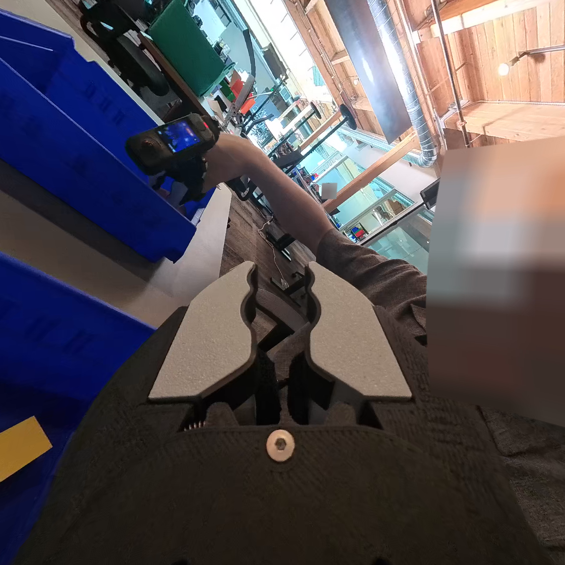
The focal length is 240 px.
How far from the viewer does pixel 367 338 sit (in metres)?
0.079

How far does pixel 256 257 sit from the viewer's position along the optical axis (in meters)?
2.722

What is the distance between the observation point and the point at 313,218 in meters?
0.475

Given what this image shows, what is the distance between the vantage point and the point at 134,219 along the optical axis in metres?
0.315

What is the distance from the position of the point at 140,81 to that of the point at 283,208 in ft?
7.270

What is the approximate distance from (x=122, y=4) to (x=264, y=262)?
2.203 m

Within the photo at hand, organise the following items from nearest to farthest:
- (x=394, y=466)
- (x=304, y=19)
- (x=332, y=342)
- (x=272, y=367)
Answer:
(x=394, y=466) → (x=332, y=342) → (x=272, y=367) → (x=304, y=19)

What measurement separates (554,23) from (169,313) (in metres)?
3.935

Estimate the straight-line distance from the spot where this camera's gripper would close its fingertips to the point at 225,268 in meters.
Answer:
1.932

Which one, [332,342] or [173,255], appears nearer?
[332,342]

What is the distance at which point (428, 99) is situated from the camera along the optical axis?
10.789 feet

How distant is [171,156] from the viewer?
11.72 inches

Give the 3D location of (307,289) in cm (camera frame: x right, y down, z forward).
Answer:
(1.3, 0.3, 12.3)

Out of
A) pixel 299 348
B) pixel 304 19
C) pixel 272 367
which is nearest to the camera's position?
pixel 272 367

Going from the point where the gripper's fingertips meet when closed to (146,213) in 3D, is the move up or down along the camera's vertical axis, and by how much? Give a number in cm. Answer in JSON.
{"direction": "up", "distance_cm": 8.0}

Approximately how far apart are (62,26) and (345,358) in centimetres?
96.9

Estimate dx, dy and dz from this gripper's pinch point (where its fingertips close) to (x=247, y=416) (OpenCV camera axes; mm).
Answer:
(-51, 206, 205)

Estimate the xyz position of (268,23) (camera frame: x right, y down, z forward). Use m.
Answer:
(-0.275, -5.198, 4.761)

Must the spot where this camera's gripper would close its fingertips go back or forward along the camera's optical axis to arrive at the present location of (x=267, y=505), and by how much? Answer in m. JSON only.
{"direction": "back", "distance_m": 0.102}

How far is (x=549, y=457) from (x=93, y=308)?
41.5cm

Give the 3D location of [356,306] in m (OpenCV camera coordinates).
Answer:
(0.029, 0.009, 0.094)

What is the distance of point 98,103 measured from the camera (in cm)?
39.0

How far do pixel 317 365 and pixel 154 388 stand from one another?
0.150ft

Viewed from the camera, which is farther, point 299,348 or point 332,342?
point 299,348

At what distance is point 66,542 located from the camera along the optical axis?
3.8 cm

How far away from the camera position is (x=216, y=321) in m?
0.086

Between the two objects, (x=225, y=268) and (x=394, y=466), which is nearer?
(x=394, y=466)
